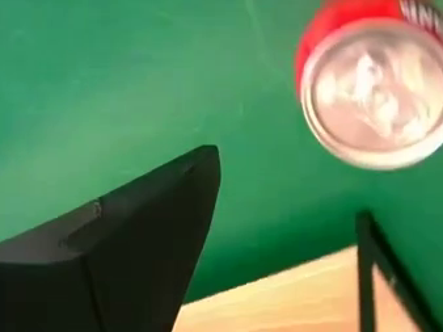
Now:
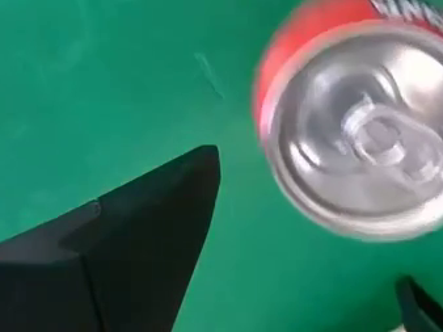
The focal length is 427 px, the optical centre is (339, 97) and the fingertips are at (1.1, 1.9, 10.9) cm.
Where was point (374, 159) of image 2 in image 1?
[370, 110]
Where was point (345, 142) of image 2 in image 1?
[355, 95]
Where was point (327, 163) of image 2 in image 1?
[338, 105]
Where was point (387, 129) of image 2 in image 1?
[384, 91]
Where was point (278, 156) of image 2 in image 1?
[308, 89]
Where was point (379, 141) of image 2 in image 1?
[377, 98]
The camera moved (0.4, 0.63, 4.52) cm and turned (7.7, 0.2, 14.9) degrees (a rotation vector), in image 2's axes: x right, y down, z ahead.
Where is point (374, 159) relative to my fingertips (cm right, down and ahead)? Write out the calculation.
Match in image 1: (370, 110)
Lens distortion: small
Without the rotation = (370, 110) rotated by (-7.7, -0.2, -14.9) degrees = (379, 159)
Parallax in x = 379 - 374 = 5 px, too small to triangulate
Depth: about 10.7 cm
Right of the camera = (x - centre x) * depth / focal length = (374 - 339) * 10.7 / 427 = 0.9 cm
Down from the camera = (y - centre y) * depth / focal length = (159 - 97) * 10.7 / 427 = 1.6 cm
Offset = (right, down, depth) - fingertips = (0.9, 1.6, 10.7) - (1.1, 1.9, 10.9) = (-0.2, -0.3, -0.2) cm
Between the fingers? yes
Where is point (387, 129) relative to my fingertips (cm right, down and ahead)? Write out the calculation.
Match in image 1: (384, 91)
Lens distortion: small
Without the rotation = (384, 91) rotated by (-7.7, -0.2, -14.9) degrees = (387, 137)
Parallax in y = 137 - 129 = 8 px, too small to triangulate
Depth: about 10.4 cm
Right of the camera = (x - centre x) * depth / focal length = (387 - 339) * 10.4 / 427 = 1.2 cm
Down from the camera = (y - centre y) * depth / focal length = (129 - 97) * 10.4 / 427 = 0.8 cm
Offset = (right, down, depth) - fingertips = (1.2, 0.8, 10.4) - (1.1, 1.9, 10.9) = (0.1, -1.1, -0.5) cm
Between the fingers? maybe
